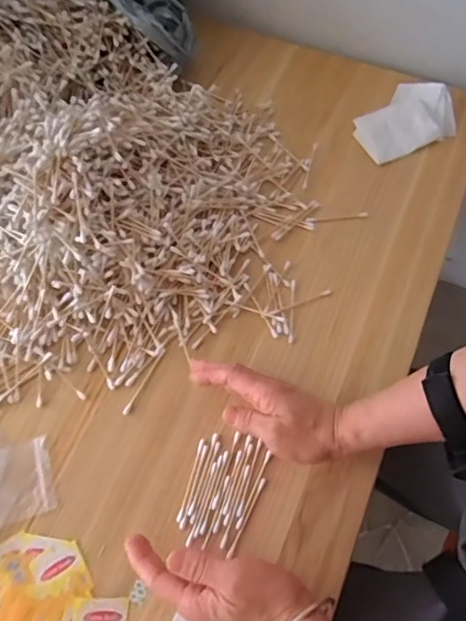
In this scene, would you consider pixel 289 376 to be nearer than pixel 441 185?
Yes

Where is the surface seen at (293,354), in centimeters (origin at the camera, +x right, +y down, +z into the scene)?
(6.5, 4.1, 51.6)

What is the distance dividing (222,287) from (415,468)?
26.7 cm

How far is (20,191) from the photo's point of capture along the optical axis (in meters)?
0.53

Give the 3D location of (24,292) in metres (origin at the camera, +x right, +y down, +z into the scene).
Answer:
(-0.187, -0.019, 0.542)

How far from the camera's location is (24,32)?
0.62 meters

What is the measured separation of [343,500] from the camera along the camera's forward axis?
0.46 metres

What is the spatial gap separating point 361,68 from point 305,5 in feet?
0.34

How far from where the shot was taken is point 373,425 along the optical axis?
1.320 ft

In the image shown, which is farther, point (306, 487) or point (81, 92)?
point (81, 92)

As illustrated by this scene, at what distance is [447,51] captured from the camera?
1.863 ft

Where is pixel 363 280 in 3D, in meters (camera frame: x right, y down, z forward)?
(0.141, -0.032, 0.536)

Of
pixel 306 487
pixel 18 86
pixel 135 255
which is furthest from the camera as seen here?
pixel 18 86

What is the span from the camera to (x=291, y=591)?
38.0 centimetres

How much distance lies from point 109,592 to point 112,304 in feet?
0.80

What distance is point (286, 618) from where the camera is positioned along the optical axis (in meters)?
0.37

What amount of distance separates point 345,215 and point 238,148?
0.477ft

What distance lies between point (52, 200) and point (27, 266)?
0.223ft

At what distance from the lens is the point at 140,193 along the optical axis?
1.815 ft

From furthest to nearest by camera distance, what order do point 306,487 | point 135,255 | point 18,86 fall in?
point 18,86
point 135,255
point 306,487

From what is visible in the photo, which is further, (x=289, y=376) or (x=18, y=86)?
(x=18, y=86)

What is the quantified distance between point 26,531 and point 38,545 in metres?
0.02

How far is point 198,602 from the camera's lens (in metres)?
0.38
